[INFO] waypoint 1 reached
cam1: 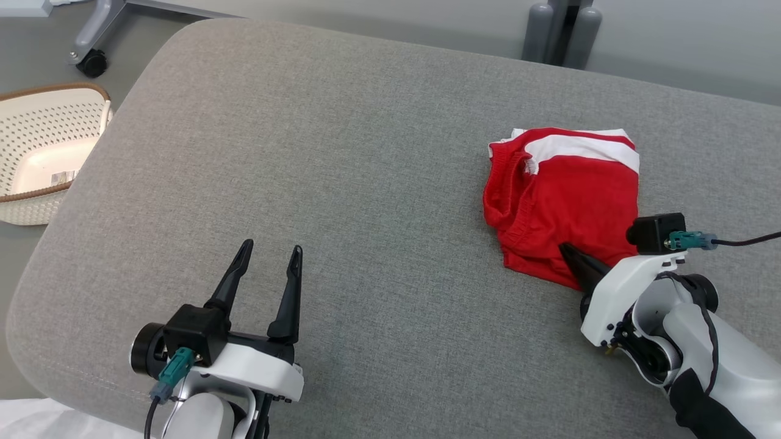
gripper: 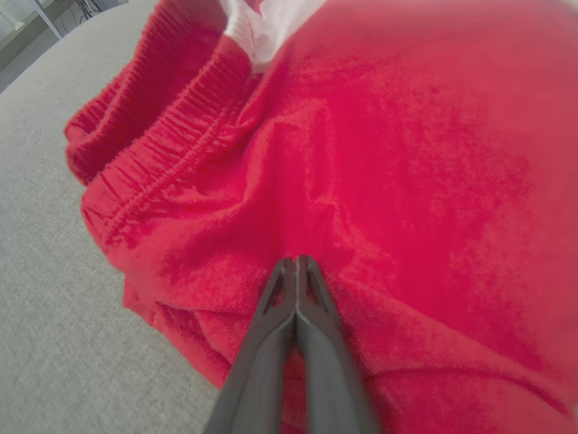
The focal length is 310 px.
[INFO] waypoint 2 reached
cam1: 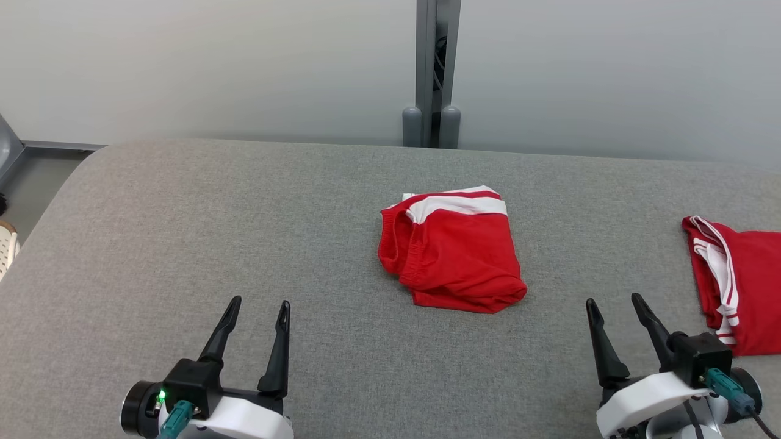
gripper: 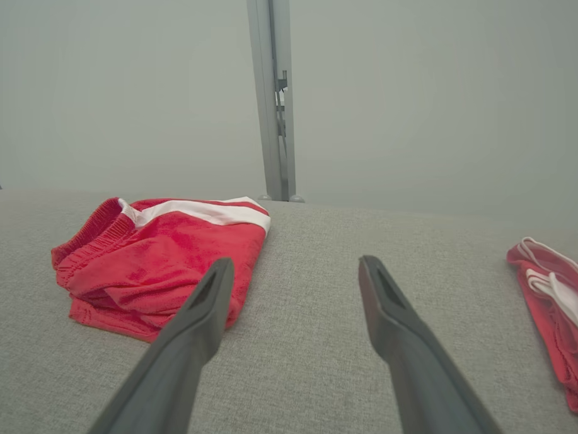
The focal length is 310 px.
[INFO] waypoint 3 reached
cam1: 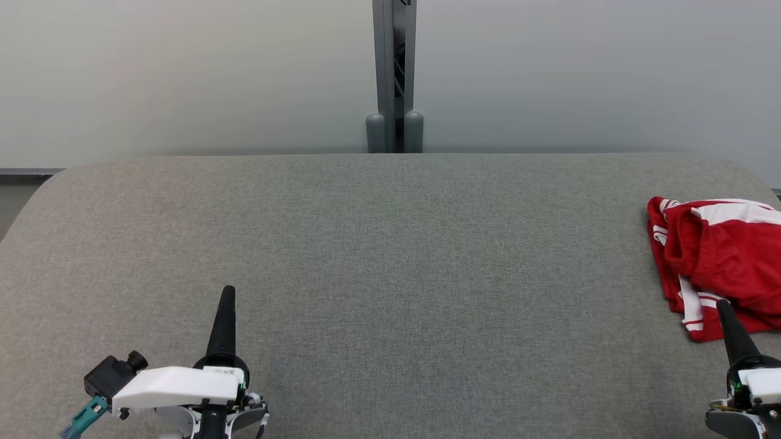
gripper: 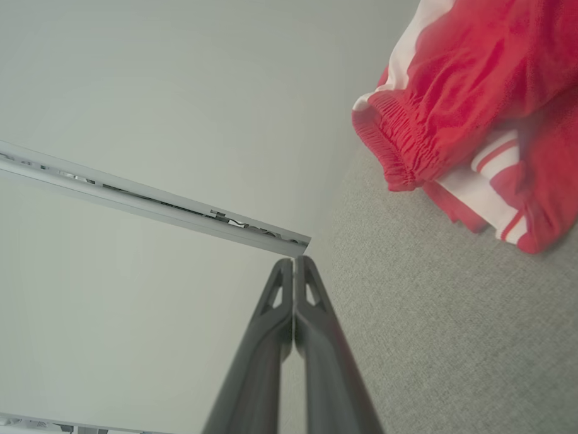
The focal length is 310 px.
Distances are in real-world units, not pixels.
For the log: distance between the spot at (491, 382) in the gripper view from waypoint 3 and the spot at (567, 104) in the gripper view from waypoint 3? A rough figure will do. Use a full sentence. The spot at (491, 382) in the gripper view from waypoint 3 and the spot at (567, 104) in the gripper view from waypoint 3 sit about 13 cm from each other.
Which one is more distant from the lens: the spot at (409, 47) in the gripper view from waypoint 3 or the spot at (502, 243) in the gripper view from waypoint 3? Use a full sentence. Ranking the spot at (409, 47) in the gripper view from waypoint 3 and the spot at (502, 243) in the gripper view from waypoint 3 by depth, the farther comes out as the spot at (409, 47) in the gripper view from waypoint 3.
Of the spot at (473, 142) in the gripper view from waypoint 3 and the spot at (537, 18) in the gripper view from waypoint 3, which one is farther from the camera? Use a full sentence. Checking the spot at (537, 18) in the gripper view from waypoint 3 against the spot at (473, 142) in the gripper view from waypoint 3, the farther from the camera turns out to be the spot at (473, 142) in the gripper view from waypoint 3.
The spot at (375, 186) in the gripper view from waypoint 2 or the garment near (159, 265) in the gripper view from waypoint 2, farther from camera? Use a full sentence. As for the spot at (375, 186) in the gripper view from waypoint 2 and the garment near (159, 265) in the gripper view from waypoint 2, the farther away is the spot at (375, 186) in the gripper view from waypoint 2.
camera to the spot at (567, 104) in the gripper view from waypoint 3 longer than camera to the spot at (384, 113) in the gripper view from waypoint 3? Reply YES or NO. NO
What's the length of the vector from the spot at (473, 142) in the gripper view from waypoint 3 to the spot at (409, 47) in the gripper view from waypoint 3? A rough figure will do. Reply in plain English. Straight-line distance, the spot at (473, 142) in the gripper view from waypoint 3 to the spot at (409, 47) in the gripper view from waypoint 3: 11 cm.
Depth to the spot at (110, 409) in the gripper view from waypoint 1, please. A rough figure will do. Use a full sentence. The spot at (110, 409) in the gripper view from waypoint 1 appears at a camera distance of 11 cm.
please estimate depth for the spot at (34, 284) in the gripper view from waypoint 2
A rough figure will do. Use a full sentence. The spot at (34, 284) in the gripper view from waypoint 2 is at a depth of 28 cm.
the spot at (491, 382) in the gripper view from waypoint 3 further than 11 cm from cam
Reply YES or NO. YES
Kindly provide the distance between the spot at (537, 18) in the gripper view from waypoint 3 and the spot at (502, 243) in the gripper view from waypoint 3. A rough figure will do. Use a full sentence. The vector from the spot at (537, 18) in the gripper view from waypoint 3 to the spot at (502, 243) in the gripper view from waypoint 3 has a length of 10 cm.
